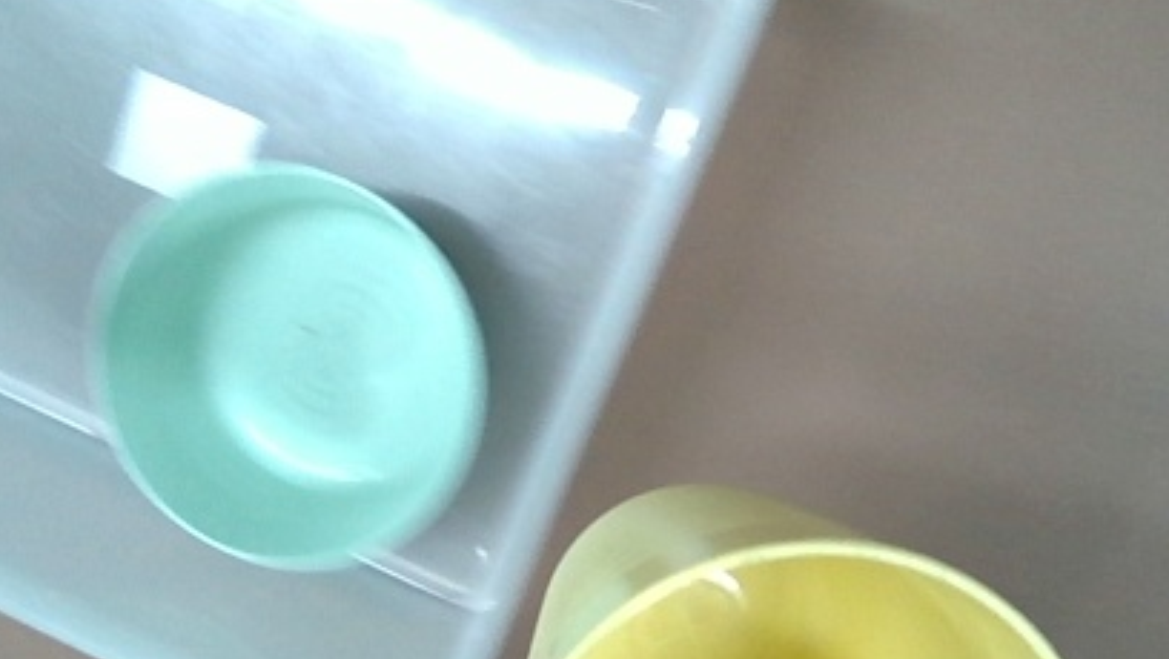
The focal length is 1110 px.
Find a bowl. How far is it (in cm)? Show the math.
Location: (290, 362)
Endpoints: (190, 184), (384, 548)
Size in the image = √((384 - 190)² + (548 - 184)²) = 412 px
Real size ≈ 12.9 cm
Distance = focal length · real size / size in the image = 1110 · 12.9 / 412 = 34.8 cm
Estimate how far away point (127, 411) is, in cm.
35.0
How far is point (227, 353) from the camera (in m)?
0.380
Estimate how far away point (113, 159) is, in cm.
37.4
